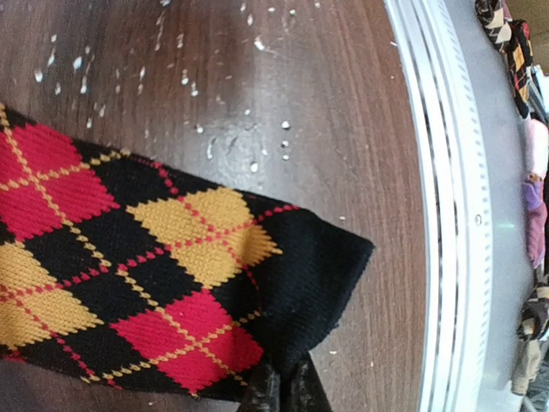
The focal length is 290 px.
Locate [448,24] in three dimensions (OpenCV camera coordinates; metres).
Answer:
(0.181, -0.207, 0.231)

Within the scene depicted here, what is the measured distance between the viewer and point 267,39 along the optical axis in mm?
116

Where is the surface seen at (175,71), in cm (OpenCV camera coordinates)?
(-4.0, -5.4, 9.4)

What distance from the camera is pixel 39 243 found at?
0.065 meters

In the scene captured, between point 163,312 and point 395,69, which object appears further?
point 395,69

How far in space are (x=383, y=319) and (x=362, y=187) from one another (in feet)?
0.241

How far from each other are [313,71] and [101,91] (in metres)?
0.096

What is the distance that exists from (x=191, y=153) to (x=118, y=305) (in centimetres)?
5.7

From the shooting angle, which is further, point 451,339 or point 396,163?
point 451,339

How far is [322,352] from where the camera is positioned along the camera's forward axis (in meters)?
0.123

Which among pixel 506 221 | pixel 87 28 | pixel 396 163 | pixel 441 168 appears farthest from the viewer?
pixel 506 221

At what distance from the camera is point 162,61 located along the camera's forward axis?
3.61 inches

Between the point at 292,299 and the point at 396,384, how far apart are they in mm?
124

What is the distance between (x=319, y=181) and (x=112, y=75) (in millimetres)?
95

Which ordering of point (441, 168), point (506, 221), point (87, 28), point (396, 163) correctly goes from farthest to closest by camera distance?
point (506, 221)
point (441, 168)
point (396, 163)
point (87, 28)

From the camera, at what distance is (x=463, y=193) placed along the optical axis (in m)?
0.203

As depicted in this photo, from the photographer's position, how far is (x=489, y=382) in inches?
10.11

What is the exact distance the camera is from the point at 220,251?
93 millimetres

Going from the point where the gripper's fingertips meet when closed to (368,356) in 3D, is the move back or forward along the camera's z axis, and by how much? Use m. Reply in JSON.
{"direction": "forward", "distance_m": 0.047}

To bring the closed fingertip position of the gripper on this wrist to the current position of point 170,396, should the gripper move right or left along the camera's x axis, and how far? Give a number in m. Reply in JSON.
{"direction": "left", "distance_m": 0.042}

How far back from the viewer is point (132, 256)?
0.260 ft

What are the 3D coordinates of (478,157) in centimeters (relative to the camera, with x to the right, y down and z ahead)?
(18.4, -5.4, 22.5)

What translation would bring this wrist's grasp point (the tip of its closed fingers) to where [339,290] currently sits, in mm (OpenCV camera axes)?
(18, -28, 0)

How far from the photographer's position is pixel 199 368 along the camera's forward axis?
3.37 inches

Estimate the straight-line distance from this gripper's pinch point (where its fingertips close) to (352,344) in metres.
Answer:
0.055

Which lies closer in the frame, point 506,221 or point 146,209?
point 146,209

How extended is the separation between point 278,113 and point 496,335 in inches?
13.43
